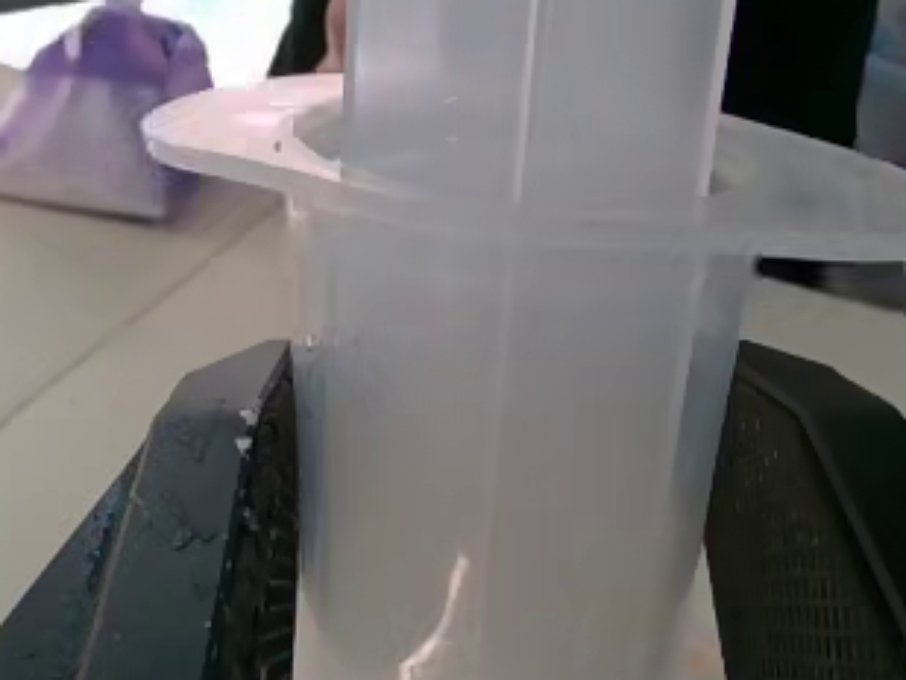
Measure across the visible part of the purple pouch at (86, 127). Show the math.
Physical size: about 10.1 cm
Endpoints: (74, 210), (105, 4)
Size in the image = sqrt((105 - 74)^2 + (210 - 4)^2) = 208 px
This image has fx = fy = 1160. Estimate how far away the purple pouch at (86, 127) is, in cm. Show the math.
Depth = focal length * physical size / size in the image = 1160 * 10.1 / 208 = 56.3 cm
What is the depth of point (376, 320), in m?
0.087
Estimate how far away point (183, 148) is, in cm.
8.9
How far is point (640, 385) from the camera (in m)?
0.086
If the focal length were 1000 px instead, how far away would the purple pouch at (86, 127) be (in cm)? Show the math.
Depth = focal length * physical size / size in the image = 1000 * 10.1 / 208 = 48.6 cm
